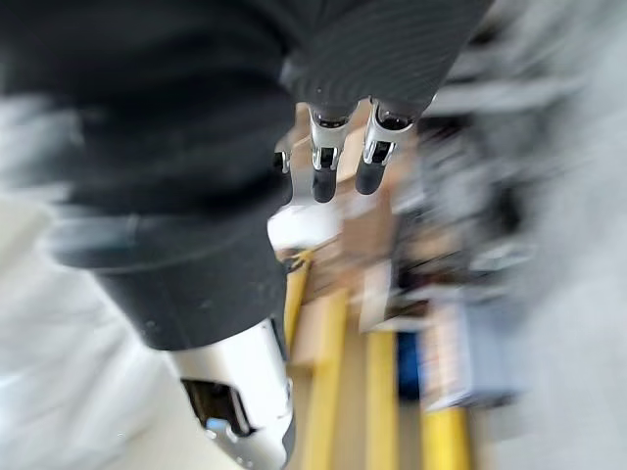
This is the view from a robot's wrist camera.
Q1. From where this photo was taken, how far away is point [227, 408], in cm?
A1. 7.9

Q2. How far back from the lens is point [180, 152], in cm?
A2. 4.4

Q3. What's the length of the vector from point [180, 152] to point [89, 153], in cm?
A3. 1.2

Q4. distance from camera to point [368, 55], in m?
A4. 0.059

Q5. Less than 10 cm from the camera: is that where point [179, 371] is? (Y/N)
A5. Y.

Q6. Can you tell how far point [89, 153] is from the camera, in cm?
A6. 4.1

